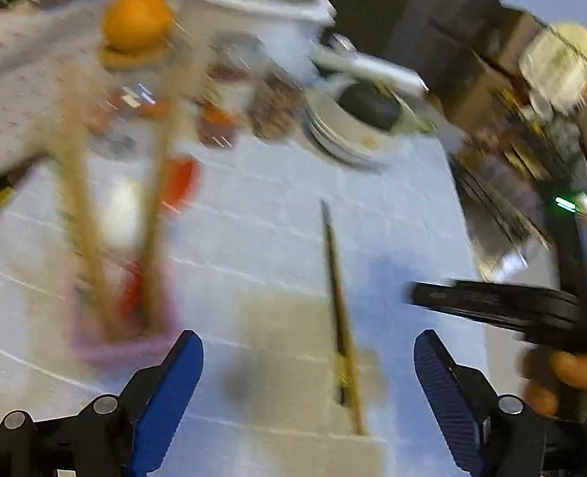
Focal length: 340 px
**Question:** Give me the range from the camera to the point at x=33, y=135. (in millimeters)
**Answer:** 444 millimeters.

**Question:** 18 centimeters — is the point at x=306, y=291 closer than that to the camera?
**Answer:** Nope.

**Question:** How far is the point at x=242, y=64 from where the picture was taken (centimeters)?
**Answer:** 34.9 centimeters.

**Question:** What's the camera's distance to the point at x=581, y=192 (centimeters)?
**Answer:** 43.0 centimeters.

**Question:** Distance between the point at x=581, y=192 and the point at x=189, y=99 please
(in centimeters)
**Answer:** 65.8 centimeters.

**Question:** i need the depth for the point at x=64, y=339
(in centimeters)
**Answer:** 24.9 centimeters.

